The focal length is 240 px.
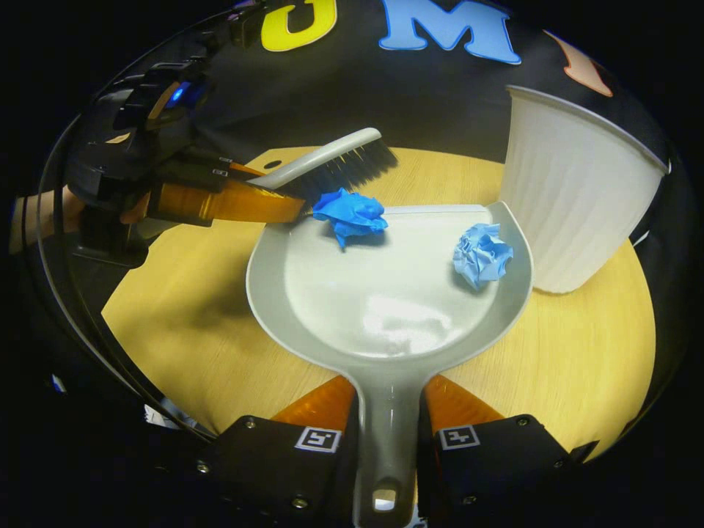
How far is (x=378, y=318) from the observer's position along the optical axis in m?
0.160

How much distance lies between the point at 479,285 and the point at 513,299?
2.8 cm

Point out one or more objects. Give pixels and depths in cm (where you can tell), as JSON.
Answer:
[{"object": "garbage bin", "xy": [571, 198]}, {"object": "pale blue crumpled wad", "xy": [482, 253]}, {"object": "dark blue crumpled wad", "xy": [351, 213]}, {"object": "dustpan", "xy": [389, 308], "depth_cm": 16.3}]

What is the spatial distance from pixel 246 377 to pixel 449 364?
0.697ft

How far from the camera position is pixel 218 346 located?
9.63 inches

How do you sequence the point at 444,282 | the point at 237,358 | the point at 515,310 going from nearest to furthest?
the point at 515,310, the point at 444,282, the point at 237,358

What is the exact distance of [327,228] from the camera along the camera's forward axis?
0.215 m

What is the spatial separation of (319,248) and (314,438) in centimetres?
16.3

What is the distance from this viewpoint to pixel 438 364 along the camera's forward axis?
0.380 feet

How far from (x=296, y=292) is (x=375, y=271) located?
2.50 inches

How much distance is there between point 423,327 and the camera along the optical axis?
0.148 metres

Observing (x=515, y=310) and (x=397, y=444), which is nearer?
(x=397, y=444)

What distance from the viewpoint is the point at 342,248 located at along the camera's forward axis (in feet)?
0.651

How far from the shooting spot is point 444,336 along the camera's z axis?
14.1 cm

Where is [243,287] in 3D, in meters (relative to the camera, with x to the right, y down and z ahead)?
(-0.146, 0.031, 0.297)

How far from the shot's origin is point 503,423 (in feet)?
0.186

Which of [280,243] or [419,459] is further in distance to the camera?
[280,243]

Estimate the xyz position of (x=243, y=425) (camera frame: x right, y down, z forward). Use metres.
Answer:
(-0.046, 0.067, 0.065)
